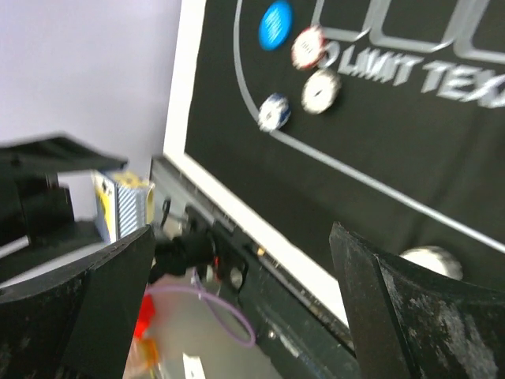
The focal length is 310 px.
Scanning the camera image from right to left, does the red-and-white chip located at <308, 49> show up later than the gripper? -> No.
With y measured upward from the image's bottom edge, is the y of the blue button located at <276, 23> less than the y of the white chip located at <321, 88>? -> No.
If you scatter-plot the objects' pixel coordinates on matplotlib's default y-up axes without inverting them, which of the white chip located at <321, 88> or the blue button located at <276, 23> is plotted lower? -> The blue button.
